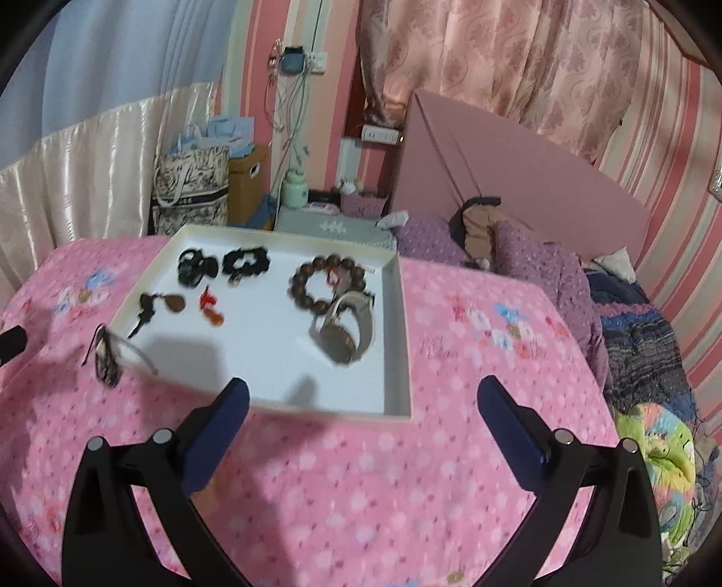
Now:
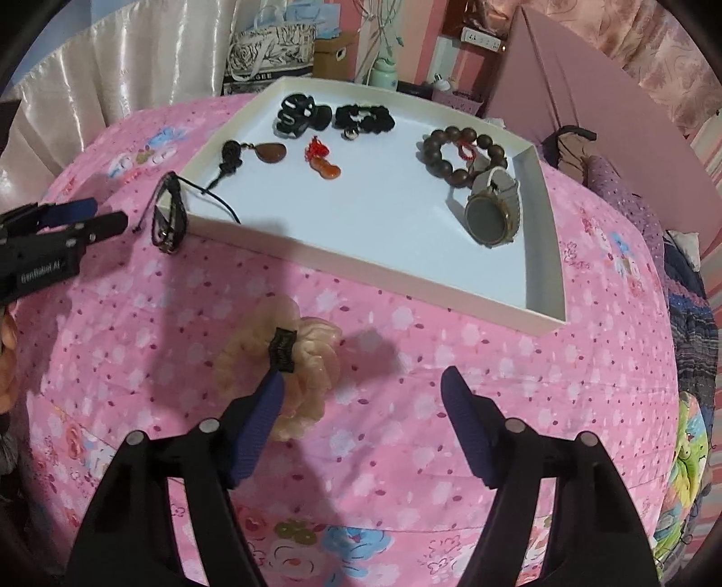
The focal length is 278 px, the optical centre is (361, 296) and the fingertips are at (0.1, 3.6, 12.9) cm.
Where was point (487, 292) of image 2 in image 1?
[337, 408]
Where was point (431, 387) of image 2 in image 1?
[299, 482]
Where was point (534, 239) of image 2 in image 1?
[393, 347]
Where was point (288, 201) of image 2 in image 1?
[187, 348]
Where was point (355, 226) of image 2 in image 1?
[235, 365]
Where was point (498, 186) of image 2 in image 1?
[356, 307]
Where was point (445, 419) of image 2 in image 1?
[314, 505]
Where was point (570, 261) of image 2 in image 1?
[435, 355]
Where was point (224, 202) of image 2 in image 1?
[142, 351]
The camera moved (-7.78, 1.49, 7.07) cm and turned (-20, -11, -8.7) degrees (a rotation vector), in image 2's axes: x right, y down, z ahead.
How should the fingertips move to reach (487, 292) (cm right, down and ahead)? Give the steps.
In image 1: (337, 408)
Lens distortion: too large to triangulate
Estimated depth ≈ 21.5 cm
Right of the camera ≈ 10.4 cm
Down from the camera ≈ -0.3 cm
Offset = (right, down, depth) - fingertips = (10.4, -0.3, 21.5) - (0.1, 3.6, 12.9) = (10.3, -3.9, 8.6) cm
Would closing now pinch that exact spot? no
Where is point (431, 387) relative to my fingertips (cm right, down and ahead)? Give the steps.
In image 1: (299, 482)
Lens distortion: too large to triangulate
Estimated depth ≈ 18.1 cm
Right of the camera ≈ 4.8 cm
Down from the camera ≈ 6.3 cm
Offset = (right, down, depth) - fingertips = (4.8, 6.3, 18.1) - (0.1, 3.6, 12.9) = (4.7, 2.7, 5.2) cm
Would closing now pinch that exact spot? no
